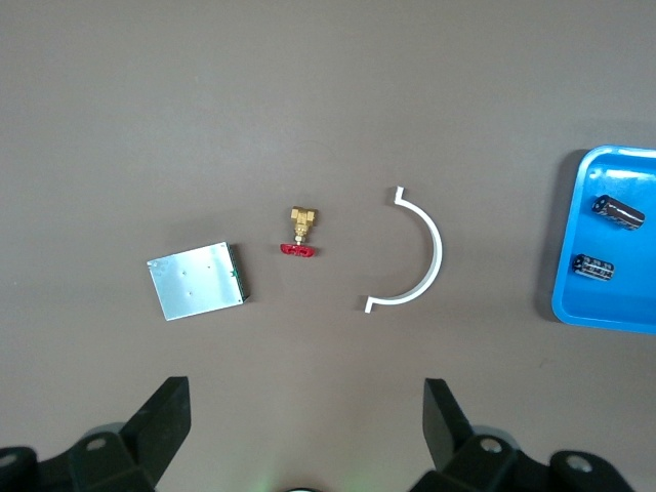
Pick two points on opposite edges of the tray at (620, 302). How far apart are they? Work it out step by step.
Physical span ≈ 26.5 cm
Opposite edges: (604, 146), (604, 327)
Span in the image = 327 − 146 = 181 px
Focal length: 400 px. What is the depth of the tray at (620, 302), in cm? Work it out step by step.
Distance from the camera = focal length × physical span ÷ span in the image = 400 × 26.5 ÷ 181 = 58.6 cm
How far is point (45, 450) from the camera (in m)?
0.707
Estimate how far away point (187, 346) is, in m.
0.664
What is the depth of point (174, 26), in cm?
58.7
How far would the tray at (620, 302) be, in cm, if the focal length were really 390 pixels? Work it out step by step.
Distance from the camera = focal length × physical span ÷ span in the image = 390 × 26.5 ÷ 181 = 57.1 cm
